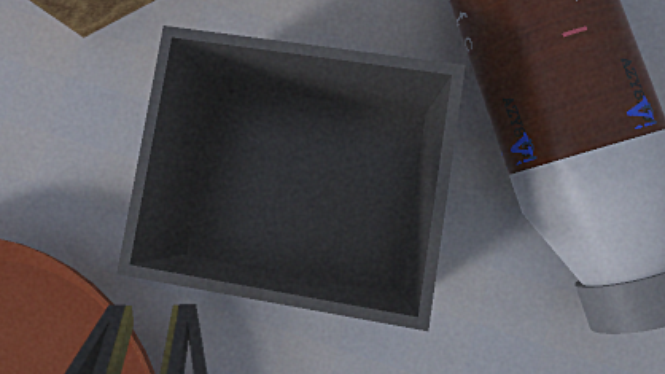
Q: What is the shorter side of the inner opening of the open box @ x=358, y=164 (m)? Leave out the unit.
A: 0.060
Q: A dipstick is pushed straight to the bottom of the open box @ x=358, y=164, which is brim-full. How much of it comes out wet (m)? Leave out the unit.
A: 0.057
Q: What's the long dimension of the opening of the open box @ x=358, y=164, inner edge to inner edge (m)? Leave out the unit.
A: 0.073
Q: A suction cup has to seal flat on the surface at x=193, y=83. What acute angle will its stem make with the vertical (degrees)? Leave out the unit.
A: 90
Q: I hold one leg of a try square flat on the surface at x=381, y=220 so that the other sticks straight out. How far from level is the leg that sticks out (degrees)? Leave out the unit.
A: 90
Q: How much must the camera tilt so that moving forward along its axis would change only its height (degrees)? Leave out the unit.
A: 4
